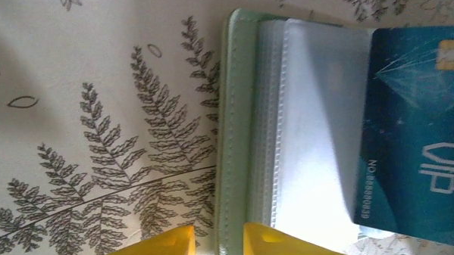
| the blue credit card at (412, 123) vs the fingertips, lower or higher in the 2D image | Higher. |
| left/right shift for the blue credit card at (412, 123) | Right: 8 cm. |
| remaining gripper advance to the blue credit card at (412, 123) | 4 cm. |
